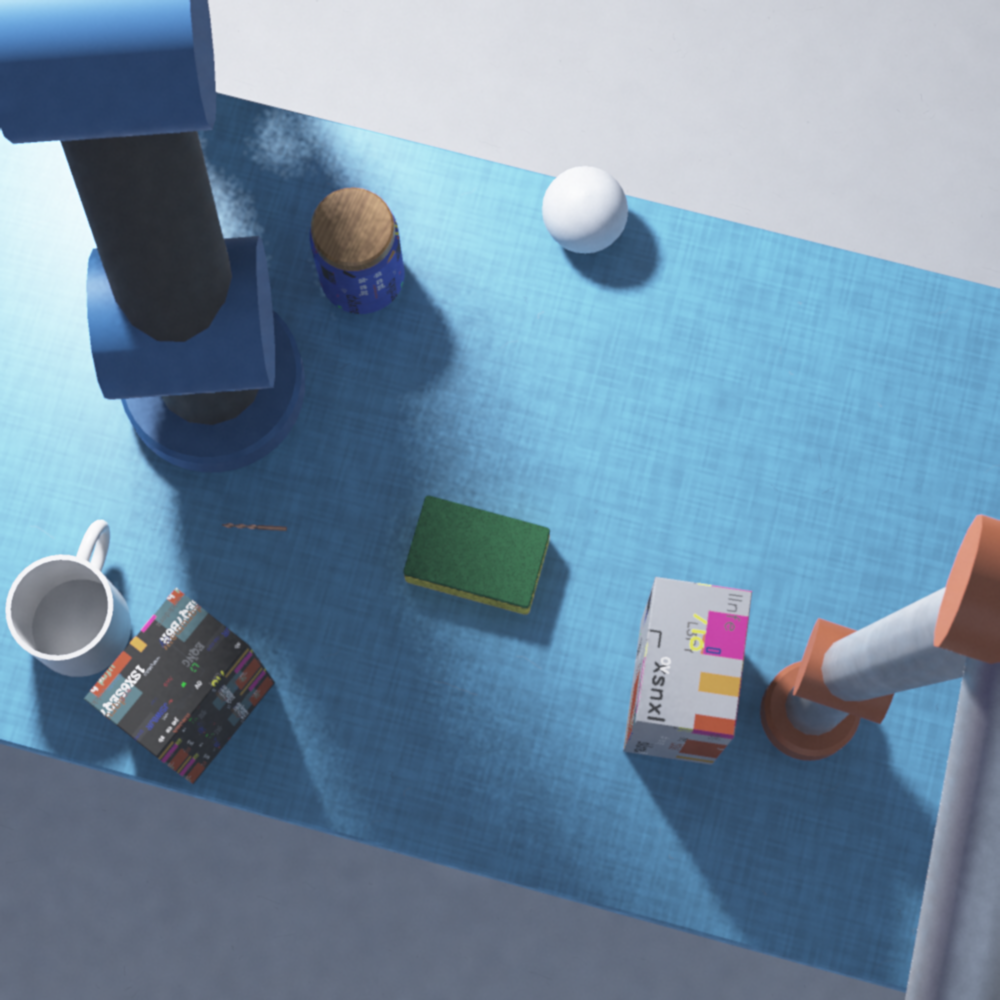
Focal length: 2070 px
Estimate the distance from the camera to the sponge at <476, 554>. Roughly 1.55 m from the viewpoint.
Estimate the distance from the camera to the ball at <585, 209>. Roughly 1.58 m from the viewpoint.
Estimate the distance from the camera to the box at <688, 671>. Roughly 1.40 m from the viewpoint.
